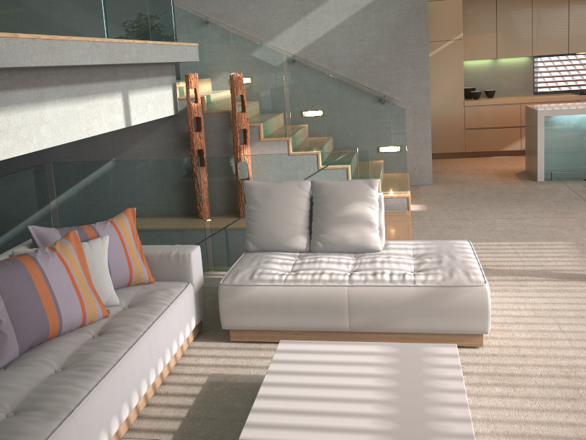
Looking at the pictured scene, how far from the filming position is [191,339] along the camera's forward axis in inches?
158

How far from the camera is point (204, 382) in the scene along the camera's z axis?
3.55 meters

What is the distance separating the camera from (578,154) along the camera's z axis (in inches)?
320

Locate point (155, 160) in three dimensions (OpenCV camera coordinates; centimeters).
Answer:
(-115, -50, 523)

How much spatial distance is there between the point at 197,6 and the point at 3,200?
4.46 meters

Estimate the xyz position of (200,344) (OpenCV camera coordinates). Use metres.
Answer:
(-0.58, 0.77, 4.02)

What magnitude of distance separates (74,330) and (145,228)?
213cm

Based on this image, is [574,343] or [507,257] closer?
[574,343]

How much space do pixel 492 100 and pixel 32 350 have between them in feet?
27.7

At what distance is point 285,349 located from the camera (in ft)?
10.9

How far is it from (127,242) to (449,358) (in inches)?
77.4

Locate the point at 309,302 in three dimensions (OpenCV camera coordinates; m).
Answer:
(0.09, 0.48, 3.81)

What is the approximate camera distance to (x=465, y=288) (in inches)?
144

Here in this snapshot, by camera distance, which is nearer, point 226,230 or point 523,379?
point 523,379

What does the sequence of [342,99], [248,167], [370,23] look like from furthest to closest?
[370,23] → [342,99] → [248,167]

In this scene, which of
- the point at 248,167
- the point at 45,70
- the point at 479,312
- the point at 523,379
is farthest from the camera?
the point at 248,167

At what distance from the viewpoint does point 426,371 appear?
3020 mm

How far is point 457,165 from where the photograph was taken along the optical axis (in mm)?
9615

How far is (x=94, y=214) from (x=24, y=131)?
1.35m

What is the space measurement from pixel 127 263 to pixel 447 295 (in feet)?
6.17

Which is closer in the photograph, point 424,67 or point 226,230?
point 226,230

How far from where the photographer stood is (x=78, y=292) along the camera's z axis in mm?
3272

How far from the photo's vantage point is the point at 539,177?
8105mm
